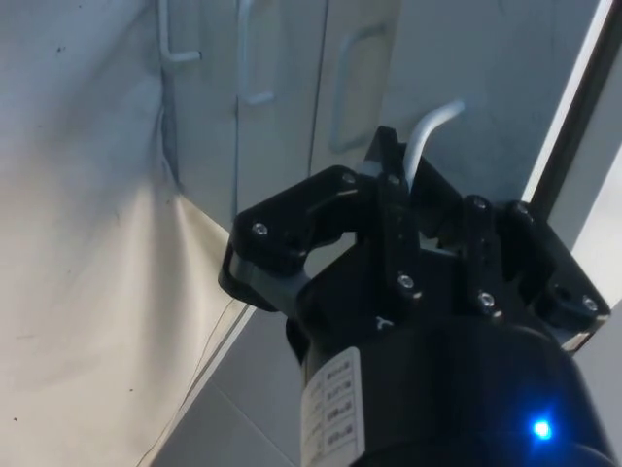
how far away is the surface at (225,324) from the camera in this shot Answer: around 0.713 metres
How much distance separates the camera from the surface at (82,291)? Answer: around 0.523 metres
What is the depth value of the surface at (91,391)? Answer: around 0.605 metres
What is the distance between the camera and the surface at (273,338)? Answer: around 1.420 metres
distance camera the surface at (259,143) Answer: around 0.417 metres
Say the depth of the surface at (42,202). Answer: around 0.452 metres
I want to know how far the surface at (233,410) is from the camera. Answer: around 1.428 metres
